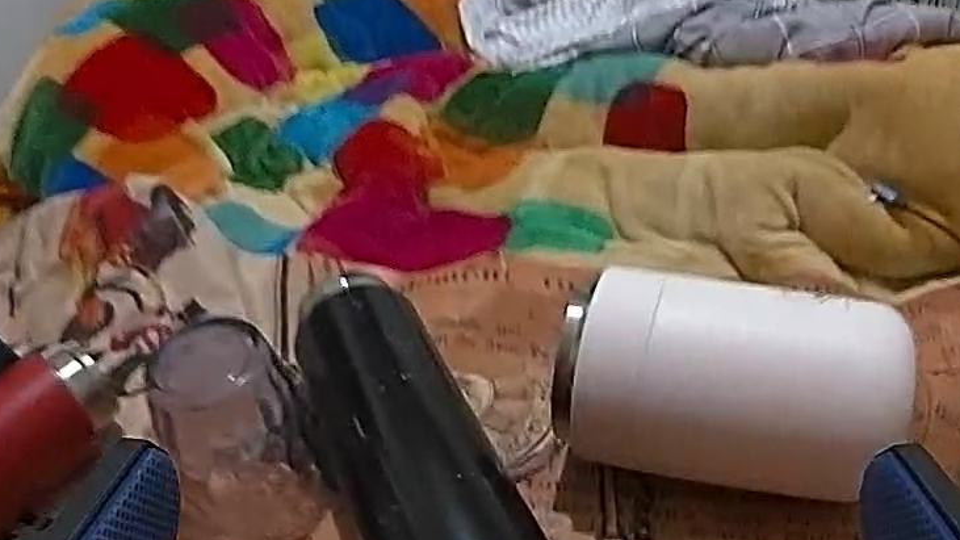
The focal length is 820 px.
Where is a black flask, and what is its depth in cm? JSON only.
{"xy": [436, 494], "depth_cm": 27.2}
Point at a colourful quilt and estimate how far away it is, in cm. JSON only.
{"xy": [406, 105], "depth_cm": 84.2}
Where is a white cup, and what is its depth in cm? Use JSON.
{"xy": [736, 396], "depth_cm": 29.1}
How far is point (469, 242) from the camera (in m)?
0.669
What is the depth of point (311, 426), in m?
0.334
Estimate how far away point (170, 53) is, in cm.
83.5
